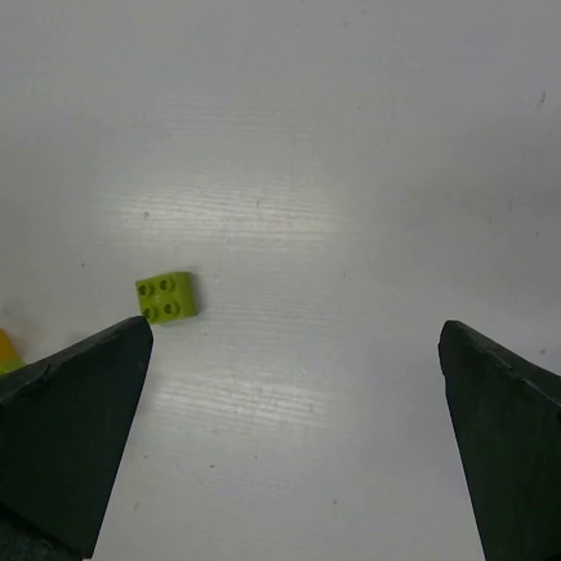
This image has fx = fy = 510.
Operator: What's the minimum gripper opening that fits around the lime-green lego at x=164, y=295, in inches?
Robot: 1.5 in
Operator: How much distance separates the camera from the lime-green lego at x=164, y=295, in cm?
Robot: 34.0 cm
